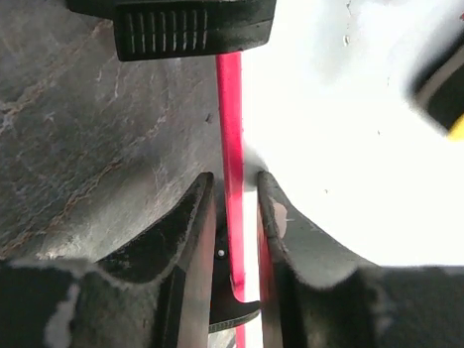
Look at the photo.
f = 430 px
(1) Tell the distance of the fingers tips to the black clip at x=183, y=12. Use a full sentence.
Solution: The distance from the fingertips to the black clip at x=183, y=12 is 0.083 m.
